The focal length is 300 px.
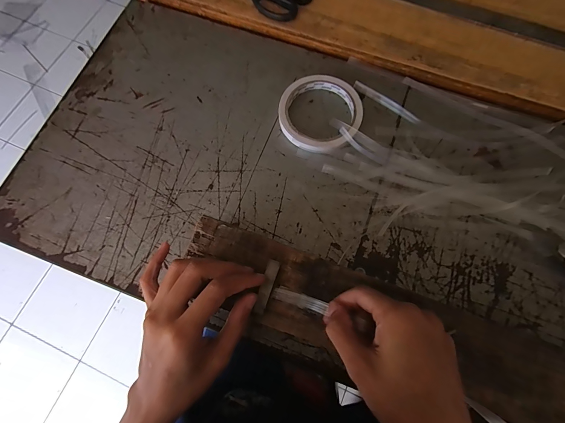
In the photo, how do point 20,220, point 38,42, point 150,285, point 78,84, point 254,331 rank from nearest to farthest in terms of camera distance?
point 150,285
point 254,331
point 20,220
point 78,84
point 38,42

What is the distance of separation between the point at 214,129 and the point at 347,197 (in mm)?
173

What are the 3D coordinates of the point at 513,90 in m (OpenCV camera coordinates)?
(0.271, -0.142, 0.348)

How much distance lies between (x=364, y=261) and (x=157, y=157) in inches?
10.05

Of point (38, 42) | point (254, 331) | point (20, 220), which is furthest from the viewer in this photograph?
point (38, 42)

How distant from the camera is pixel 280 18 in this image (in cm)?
38.0

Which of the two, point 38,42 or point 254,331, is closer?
point 254,331

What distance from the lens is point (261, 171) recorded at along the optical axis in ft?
1.092

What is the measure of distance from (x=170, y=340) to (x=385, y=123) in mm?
309

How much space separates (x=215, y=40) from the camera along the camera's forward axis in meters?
0.387

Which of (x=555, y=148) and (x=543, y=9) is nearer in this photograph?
(x=555, y=148)

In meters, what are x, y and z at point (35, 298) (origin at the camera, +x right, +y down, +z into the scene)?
(-0.944, 0.335, 1.134)

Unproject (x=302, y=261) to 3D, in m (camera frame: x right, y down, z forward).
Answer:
(0.017, 0.043, 0.254)

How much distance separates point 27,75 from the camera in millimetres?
1429

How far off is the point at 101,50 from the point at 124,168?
0.174 m

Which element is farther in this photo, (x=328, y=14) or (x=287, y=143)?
(x=328, y=14)

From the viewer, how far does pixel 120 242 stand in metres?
0.312

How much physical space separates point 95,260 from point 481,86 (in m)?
0.476

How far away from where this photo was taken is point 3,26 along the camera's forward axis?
1507mm

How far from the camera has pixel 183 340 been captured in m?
0.197

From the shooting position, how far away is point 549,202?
12.38 inches

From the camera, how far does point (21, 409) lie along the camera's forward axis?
1082mm

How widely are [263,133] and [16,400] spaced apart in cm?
143.2
